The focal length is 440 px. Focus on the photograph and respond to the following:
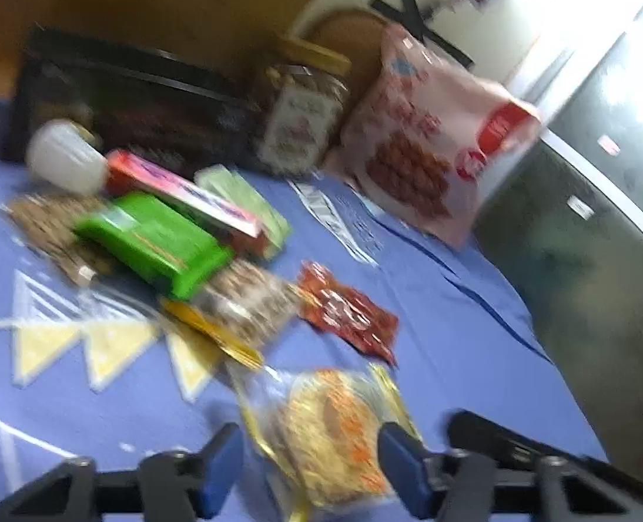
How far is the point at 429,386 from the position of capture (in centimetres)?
30.5

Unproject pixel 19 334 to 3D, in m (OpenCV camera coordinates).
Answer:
(-0.133, 0.027, 0.158)

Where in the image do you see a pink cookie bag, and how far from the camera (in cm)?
(435,139), 51.4 cm

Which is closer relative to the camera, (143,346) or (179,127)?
(143,346)

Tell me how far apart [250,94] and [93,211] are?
27.0 cm

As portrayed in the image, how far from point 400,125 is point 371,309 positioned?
286 mm

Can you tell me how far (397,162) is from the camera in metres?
0.54

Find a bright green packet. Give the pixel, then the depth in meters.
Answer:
(153, 242), 0.226 meters

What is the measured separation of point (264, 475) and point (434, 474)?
0.11m

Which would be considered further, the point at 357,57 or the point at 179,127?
the point at 357,57

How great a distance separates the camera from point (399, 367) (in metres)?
0.30

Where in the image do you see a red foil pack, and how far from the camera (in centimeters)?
[347,312], 31.3 centimeters

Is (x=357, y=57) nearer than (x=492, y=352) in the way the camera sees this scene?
No

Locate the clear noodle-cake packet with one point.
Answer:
[335, 444]

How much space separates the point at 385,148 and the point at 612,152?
0.37m

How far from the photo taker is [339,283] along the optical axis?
339 mm

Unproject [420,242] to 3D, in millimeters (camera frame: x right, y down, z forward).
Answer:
(117, -23, 512)

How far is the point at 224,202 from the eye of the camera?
0.29 meters

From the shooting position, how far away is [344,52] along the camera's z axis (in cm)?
51.0

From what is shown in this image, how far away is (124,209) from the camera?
0.773 ft

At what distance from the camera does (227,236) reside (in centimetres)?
27.5
